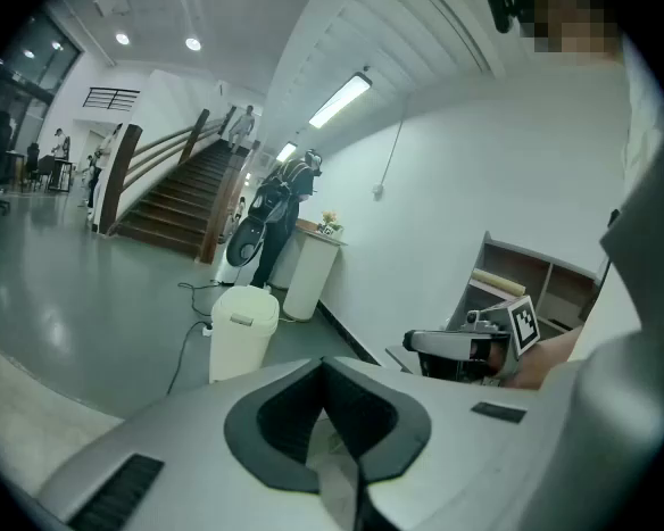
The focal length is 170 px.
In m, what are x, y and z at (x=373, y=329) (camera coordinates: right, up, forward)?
(0.321, -0.488, 1.250)

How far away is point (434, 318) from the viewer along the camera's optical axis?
35.42 inches

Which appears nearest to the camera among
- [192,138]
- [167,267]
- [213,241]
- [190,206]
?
[167,267]

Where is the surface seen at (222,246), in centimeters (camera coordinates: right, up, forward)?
(-206.5, 37.6, 287.7)

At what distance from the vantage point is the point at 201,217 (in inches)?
84.83

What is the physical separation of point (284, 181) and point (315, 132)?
2.33m

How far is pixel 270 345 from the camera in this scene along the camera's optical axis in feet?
3.41

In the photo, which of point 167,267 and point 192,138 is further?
point 192,138

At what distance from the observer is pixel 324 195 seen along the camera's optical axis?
100.27 inches

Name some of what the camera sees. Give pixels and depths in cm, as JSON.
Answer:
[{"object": "bin", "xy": [245, 331], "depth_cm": 47.3}]

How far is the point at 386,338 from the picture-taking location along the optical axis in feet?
3.74

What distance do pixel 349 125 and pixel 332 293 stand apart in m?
2.72

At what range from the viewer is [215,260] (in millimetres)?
2031

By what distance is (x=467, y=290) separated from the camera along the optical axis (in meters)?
0.68

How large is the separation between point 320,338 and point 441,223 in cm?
124.5

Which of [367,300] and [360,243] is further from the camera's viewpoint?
[360,243]

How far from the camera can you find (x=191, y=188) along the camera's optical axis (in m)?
2.38

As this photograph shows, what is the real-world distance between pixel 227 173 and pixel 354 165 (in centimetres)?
155.1
